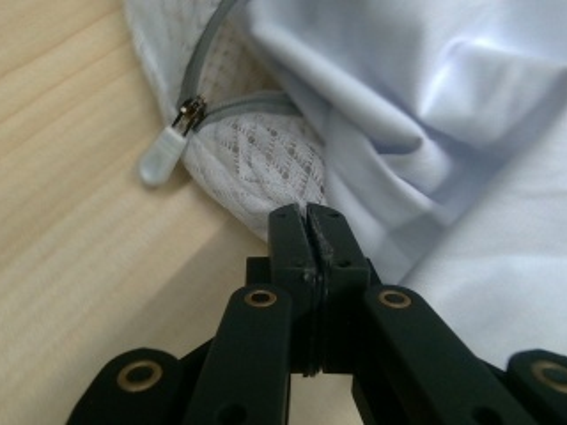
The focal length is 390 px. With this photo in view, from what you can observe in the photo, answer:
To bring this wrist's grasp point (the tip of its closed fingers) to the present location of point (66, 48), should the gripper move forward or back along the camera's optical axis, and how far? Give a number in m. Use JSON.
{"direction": "forward", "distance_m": 0.022}

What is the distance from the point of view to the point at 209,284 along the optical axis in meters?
0.115

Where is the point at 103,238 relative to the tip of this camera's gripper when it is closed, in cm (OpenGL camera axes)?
(-6.0, 0.0, -0.1)

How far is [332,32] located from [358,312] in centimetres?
7.5

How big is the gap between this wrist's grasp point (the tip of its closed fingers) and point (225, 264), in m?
0.025

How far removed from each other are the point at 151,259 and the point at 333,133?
65 millimetres

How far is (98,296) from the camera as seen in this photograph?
0.357ft

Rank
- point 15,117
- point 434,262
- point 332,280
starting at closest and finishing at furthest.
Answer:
point 332,280 < point 434,262 < point 15,117

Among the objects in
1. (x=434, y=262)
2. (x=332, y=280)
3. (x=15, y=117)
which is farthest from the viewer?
(x=15, y=117)

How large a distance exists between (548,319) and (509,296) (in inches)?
0.51

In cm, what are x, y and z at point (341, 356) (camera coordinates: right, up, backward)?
(1.1, -2.9, -7.7)

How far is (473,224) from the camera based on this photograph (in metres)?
0.104

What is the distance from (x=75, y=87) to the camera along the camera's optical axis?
0.131 metres

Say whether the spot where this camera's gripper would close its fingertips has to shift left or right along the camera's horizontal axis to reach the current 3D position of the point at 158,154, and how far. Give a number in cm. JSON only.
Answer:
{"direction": "left", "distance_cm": 4.1}

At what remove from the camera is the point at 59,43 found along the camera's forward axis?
0.136 meters

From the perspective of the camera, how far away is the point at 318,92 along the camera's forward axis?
0.109m

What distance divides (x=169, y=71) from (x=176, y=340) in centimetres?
7.9

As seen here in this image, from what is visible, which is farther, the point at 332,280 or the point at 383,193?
the point at 383,193

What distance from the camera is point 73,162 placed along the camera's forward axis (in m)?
0.122

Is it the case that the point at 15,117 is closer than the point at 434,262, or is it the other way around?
the point at 434,262

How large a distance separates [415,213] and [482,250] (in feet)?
0.067

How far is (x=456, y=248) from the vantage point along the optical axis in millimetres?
103

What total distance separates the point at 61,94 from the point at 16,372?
0.293ft

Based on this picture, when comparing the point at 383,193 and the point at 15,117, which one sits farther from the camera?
the point at 15,117

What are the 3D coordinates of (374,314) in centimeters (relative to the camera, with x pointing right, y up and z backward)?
(1.5, -1.7, -6.6)

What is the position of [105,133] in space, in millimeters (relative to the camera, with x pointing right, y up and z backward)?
(-60, 27, -127)

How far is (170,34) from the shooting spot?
0.116 meters
